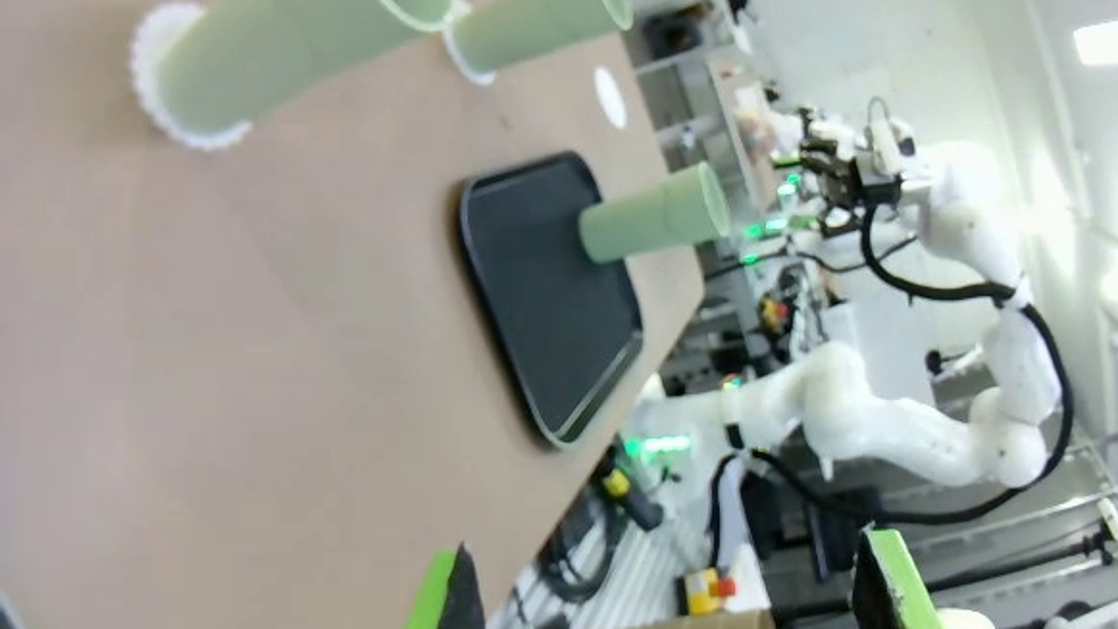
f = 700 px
**narrower than 0.029m, the pale green cup at (678, 212)?
a: Yes
b: No**
b

**Next: overall length of the pale green cup at (678, 212).
a: 0.173m
b: 0.243m**
a

**please estimate depth for the pale green cup at (678, 212)
a: 0.762m
b: 0.073m
c: 0.349m
d: 0.160m**
a

